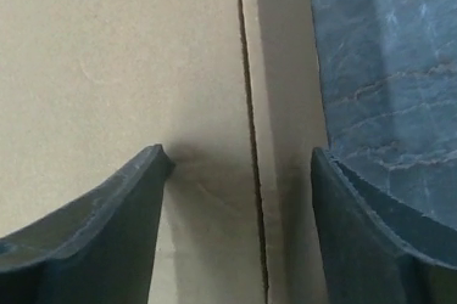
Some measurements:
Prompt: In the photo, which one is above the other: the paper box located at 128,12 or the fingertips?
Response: The paper box located at 128,12 appears above the fingertips in the photo.

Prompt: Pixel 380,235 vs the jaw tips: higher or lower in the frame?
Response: In the frame, pixel 380,235 appears lower than the jaw tips.

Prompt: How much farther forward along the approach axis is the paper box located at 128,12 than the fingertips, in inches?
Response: 2.0 inches.

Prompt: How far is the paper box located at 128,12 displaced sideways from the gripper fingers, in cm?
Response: It's 3.9 centimeters to the left.

